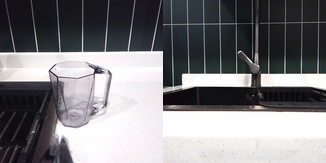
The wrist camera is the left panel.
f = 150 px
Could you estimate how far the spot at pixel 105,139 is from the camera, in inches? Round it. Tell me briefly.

The spot at pixel 105,139 is at a depth of 10 in.

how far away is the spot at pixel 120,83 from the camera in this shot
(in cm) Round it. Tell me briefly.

Measured from the camera, the spot at pixel 120,83 is 44 cm away.

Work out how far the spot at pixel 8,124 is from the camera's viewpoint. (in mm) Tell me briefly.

Relative to the camera, the spot at pixel 8,124 sits at a depth of 375 mm.

